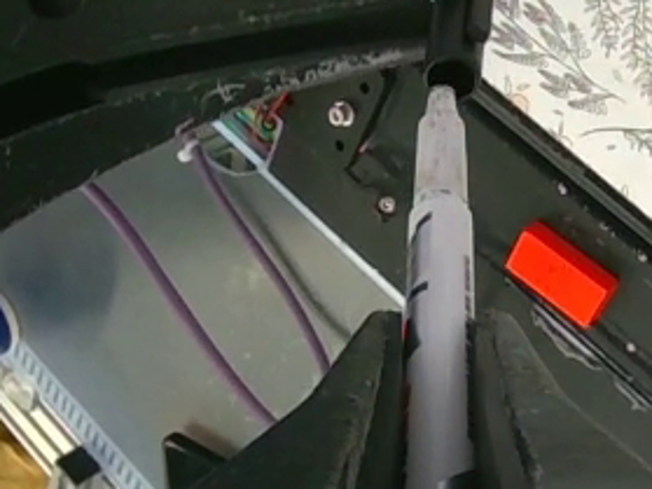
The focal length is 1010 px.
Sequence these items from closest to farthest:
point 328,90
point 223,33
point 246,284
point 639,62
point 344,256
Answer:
point 223,33 → point 639,62 → point 328,90 → point 344,256 → point 246,284

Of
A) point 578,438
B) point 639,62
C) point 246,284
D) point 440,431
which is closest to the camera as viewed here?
point 578,438

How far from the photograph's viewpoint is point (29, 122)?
0.639ft

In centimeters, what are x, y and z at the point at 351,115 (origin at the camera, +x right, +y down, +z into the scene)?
(1.5, -6.9, 54.3)

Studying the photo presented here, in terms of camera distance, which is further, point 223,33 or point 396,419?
point 223,33

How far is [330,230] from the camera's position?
0.59 metres

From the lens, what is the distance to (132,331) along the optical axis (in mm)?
774

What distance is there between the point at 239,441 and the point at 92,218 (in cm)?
19.2

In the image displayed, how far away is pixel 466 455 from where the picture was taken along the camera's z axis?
113 mm

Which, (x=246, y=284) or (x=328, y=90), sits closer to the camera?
(x=328, y=90)

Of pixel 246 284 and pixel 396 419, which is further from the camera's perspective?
pixel 246 284

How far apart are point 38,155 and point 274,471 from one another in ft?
0.42

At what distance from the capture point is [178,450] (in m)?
0.77

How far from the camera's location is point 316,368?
25.23 inches

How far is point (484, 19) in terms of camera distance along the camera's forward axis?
0.673 ft

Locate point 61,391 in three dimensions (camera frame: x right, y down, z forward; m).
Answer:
(-0.217, 0.122, 0.879)

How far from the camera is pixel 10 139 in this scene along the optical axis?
7.60 inches

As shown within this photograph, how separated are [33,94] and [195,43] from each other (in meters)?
0.03

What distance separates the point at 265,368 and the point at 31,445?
0.37 meters

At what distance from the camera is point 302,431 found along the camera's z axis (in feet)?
0.32

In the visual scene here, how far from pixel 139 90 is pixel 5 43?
2.7cm

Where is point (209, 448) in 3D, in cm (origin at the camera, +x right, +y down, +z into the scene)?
(-8.3, 14.7, 75.8)

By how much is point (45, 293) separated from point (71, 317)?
0.03 m
